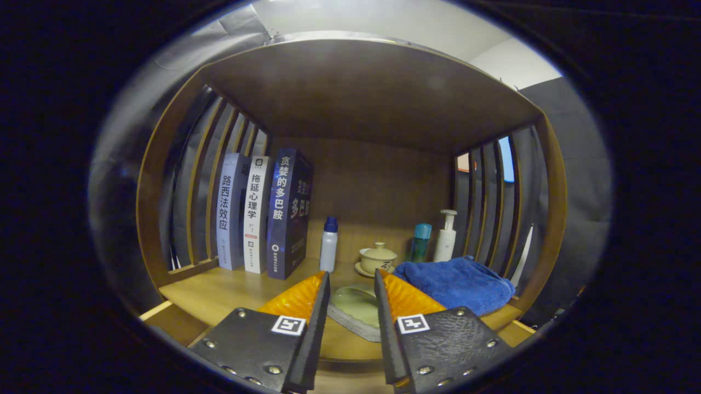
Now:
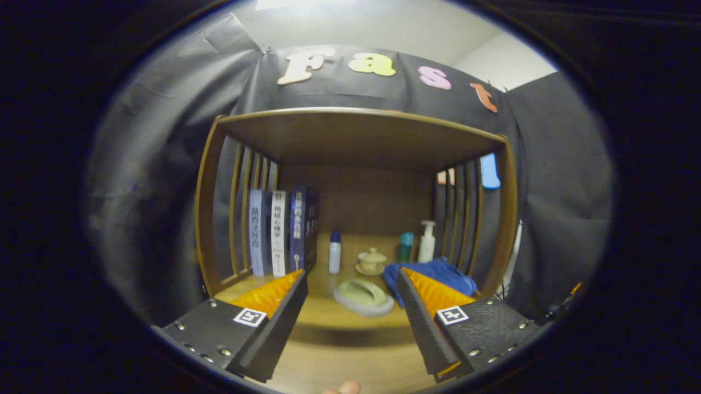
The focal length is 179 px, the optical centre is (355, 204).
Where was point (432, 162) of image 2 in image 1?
[452, 140]
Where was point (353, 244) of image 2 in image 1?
[353, 236]
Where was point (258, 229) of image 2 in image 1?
[228, 204]
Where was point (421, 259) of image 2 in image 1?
[439, 258]
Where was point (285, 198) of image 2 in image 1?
[267, 164]
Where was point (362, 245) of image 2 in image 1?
[365, 238]
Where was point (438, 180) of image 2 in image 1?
[457, 165]
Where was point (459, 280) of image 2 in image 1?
[498, 284]
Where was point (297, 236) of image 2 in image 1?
[277, 216]
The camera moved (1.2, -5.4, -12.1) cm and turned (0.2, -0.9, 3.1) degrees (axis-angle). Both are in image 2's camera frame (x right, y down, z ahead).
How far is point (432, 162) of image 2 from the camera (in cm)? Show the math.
Same point in image 1: (452, 140)
Lens distortion: too large to triangulate
Depth by eye ~ 47.2 cm
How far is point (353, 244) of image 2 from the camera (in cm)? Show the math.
Same point in image 1: (353, 236)
Lens distortion: too large to triangulate
Depth by eye ~ 57.2 cm
